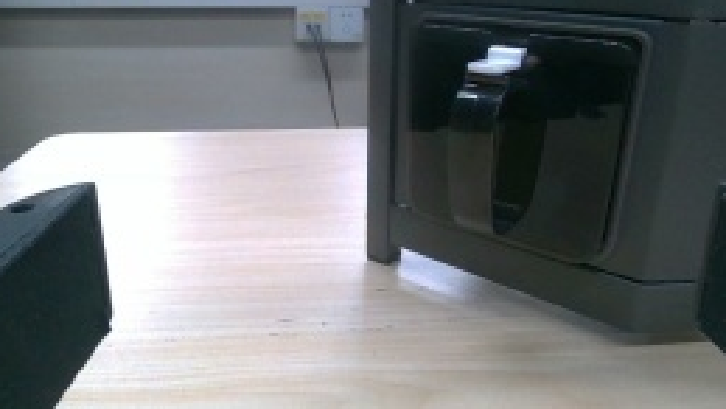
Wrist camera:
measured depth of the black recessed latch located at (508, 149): 19.0 cm
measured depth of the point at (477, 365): 19.6 cm
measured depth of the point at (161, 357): 19.6 cm
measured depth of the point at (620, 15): 17.4 cm
